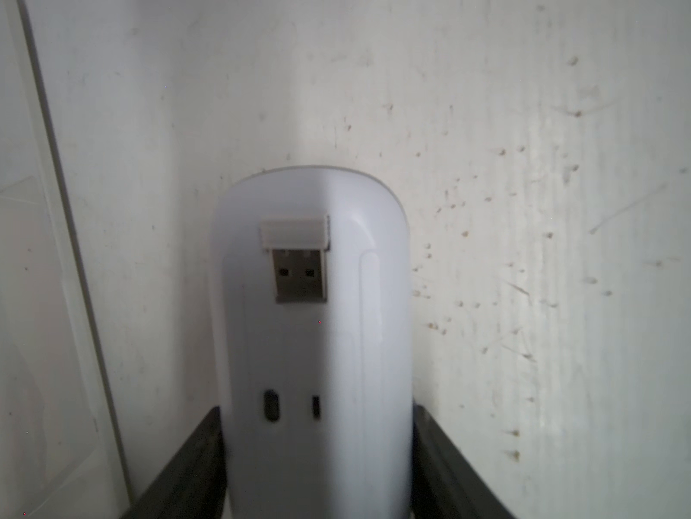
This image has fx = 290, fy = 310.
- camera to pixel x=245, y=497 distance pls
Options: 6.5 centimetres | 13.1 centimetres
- 6.5 centimetres
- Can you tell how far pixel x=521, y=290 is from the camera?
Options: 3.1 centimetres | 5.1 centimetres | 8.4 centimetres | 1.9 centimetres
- 8.4 centimetres
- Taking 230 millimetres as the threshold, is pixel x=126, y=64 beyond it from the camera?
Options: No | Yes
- No
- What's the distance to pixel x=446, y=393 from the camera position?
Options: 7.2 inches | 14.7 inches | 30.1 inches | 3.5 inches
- 3.5 inches
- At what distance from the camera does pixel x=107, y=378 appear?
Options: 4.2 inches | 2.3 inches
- 4.2 inches
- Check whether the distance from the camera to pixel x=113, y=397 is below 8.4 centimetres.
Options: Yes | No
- No
